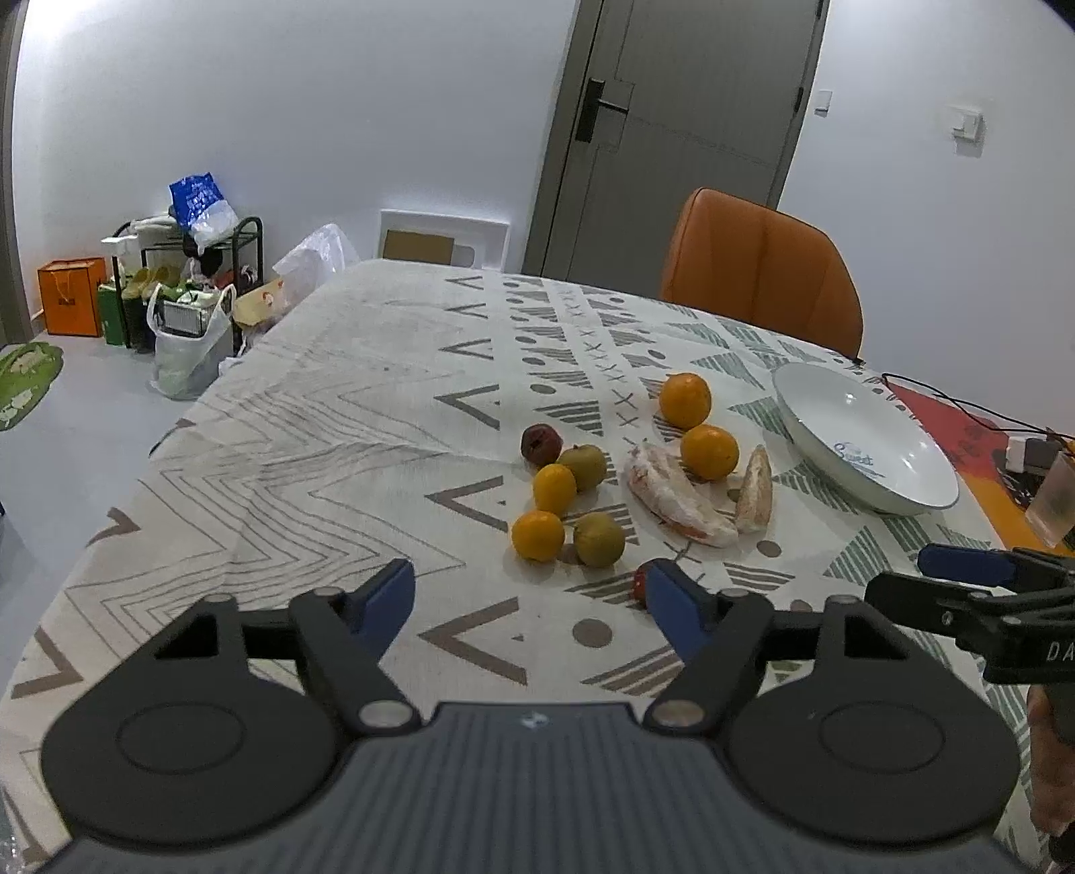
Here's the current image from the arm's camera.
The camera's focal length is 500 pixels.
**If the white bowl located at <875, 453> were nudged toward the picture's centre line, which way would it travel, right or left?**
left

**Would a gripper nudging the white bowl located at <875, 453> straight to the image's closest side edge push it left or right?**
right

